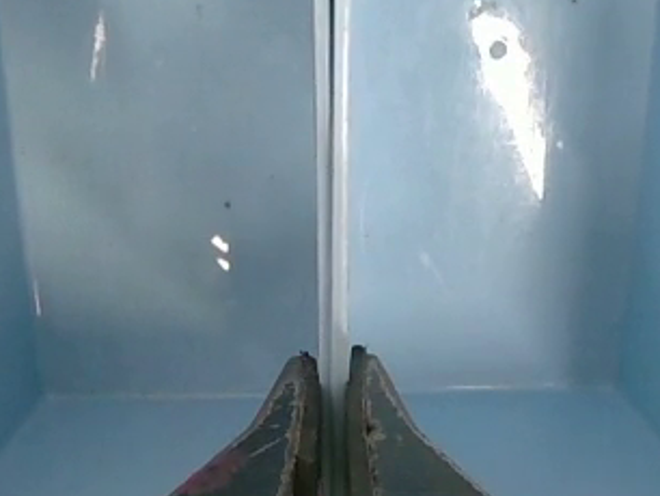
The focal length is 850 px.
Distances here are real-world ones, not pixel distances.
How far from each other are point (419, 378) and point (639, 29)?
96 millimetres

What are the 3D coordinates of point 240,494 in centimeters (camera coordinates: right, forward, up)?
(-0.9, 8.6, -2.5)

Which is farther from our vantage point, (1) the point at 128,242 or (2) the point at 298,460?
(1) the point at 128,242

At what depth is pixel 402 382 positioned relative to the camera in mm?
207

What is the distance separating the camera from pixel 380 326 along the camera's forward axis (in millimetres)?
204

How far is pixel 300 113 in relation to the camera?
0.190 m

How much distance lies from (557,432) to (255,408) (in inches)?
2.81

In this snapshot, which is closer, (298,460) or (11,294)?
(298,460)

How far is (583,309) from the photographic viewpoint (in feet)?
0.670

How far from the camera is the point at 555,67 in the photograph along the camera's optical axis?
0.618 feet

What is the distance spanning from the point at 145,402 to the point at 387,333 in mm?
60

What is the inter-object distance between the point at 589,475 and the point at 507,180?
0.069 metres

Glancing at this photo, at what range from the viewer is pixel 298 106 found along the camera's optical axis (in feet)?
0.623

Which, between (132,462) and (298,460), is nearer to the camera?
(298,460)

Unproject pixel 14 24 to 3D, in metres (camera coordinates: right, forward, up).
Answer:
(-0.068, 0.184, 0.048)

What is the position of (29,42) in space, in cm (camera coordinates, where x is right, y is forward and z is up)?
(-6.5, 18.5, 4.4)

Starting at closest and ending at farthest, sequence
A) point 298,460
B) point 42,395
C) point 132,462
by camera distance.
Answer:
point 298,460
point 132,462
point 42,395

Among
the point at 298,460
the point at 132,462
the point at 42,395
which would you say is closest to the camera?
the point at 298,460

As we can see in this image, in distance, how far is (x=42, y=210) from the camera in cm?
19.5

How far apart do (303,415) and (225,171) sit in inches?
3.71

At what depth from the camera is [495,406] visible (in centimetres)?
20.3

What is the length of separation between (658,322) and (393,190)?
0.067 metres

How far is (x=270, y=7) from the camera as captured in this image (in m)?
0.184
